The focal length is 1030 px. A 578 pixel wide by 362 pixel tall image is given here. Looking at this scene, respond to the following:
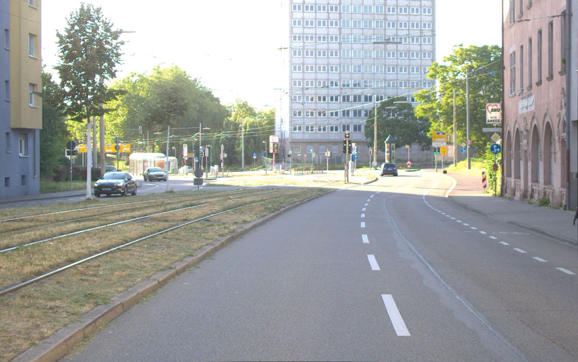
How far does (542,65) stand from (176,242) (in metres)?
29.4

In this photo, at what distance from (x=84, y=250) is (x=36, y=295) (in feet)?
17.6

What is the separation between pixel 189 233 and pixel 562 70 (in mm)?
23224

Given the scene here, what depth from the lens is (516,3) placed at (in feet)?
177

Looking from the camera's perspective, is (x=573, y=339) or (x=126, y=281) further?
(x=126, y=281)

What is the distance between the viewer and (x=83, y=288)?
37.5ft

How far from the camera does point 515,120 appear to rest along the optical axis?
2139 inches

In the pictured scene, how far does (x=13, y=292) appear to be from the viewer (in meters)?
10.8

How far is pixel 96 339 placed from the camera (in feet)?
29.0

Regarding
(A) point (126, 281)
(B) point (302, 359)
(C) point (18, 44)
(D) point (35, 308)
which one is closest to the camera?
(B) point (302, 359)

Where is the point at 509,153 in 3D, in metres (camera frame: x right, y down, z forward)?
(12.01, -1.26, 55.69)

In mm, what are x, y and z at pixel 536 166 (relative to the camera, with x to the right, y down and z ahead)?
(11473, -485, 47490)

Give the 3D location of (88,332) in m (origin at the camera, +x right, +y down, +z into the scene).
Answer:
(-1.70, 1.31, 8.81)

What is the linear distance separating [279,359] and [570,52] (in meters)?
31.1

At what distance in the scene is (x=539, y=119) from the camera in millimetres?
45282

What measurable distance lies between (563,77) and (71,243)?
25882 millimetres

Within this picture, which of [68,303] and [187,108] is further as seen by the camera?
[187,108]

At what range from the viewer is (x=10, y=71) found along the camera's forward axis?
54.9 meters

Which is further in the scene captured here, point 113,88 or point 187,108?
point 187,108

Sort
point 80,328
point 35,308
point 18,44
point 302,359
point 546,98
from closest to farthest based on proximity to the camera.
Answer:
point 302,359
point 80,328
point 35,308
point 546,98
point 18,44

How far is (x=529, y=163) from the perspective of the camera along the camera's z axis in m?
51.1

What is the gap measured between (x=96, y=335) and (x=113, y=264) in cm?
522

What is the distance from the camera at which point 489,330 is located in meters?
9.79
